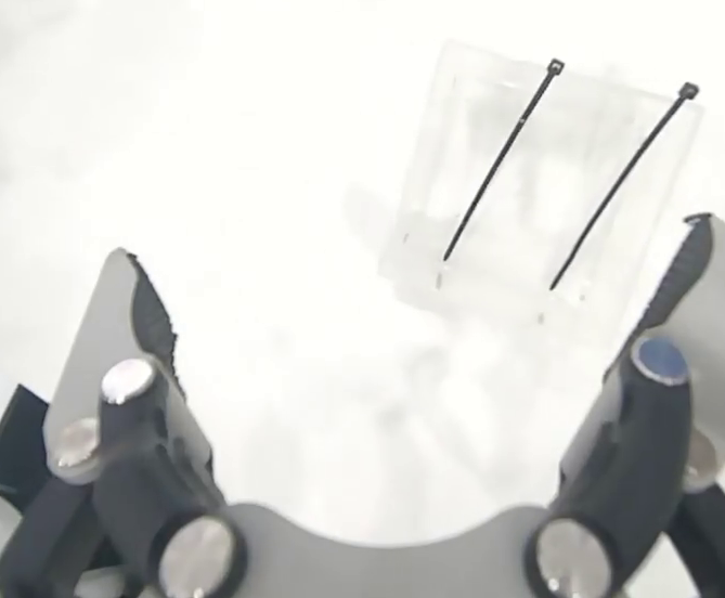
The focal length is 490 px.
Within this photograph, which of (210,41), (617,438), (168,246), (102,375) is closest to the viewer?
(617,438)

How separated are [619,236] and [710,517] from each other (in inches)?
5.75

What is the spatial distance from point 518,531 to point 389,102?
7.38 inches

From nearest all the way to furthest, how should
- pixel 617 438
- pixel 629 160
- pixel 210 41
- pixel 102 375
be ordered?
pixel 617 438 < pixel 102 375 < pixel 629 160 < pixel 210 41

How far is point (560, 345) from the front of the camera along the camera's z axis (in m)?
0.221

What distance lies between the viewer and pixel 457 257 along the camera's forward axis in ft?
0.728

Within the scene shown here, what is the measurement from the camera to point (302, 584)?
67mm

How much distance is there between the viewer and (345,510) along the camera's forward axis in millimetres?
278

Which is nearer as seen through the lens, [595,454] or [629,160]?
[595,454]

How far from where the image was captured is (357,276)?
9.41 inches

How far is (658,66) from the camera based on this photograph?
173mm

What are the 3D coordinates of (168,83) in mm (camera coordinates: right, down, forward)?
(-95, -108, 240)

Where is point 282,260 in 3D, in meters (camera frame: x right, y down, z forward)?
(-0.038, -0.022, 0.248)

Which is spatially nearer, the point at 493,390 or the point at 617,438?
the point at 617,438

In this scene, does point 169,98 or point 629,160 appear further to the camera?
point 169,98

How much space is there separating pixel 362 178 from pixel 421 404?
11.5 centimetres

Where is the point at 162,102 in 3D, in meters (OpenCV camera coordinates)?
(-0.099, -0.100, 0.244)

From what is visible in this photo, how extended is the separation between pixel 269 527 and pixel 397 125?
18.0 centimetres

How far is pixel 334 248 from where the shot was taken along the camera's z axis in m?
0.238

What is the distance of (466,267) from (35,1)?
25.4 centimetres

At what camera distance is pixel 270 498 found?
28.8 centimetres

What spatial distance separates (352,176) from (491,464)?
0.515 ft

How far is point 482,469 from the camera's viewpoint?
0.251 metres
